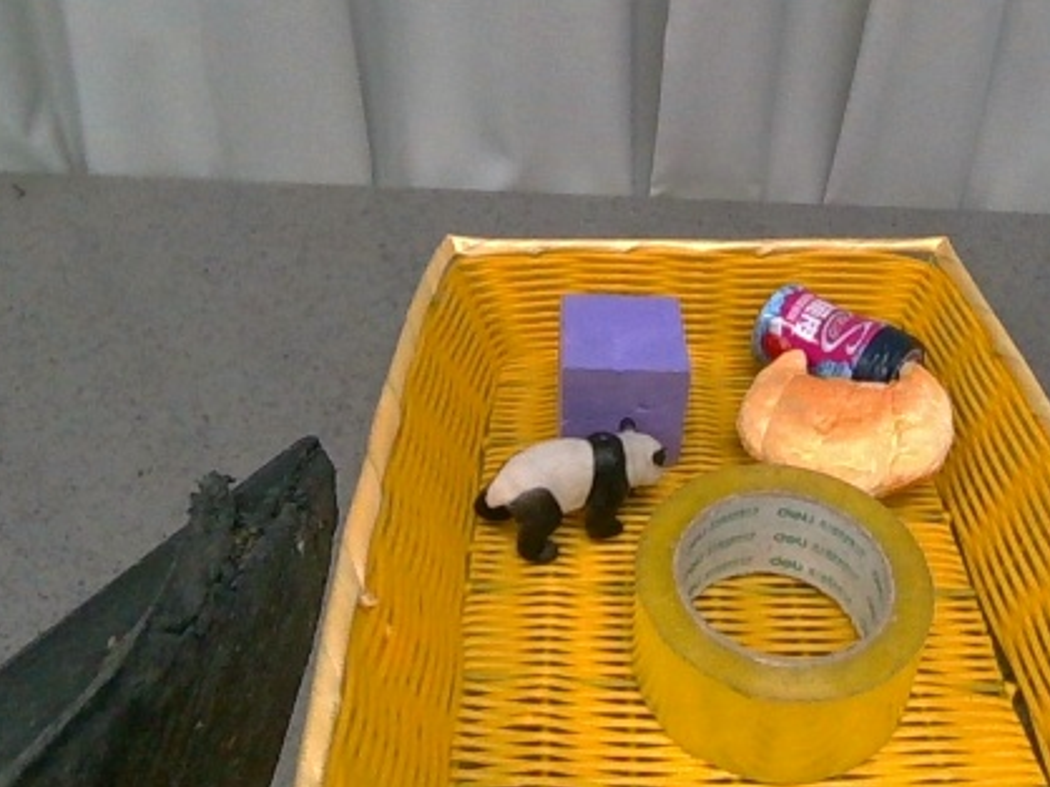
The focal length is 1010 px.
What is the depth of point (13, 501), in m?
0.463
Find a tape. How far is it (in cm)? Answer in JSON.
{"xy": [787, 720], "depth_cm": 33.7}
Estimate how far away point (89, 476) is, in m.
0.476
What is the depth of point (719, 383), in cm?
54.3
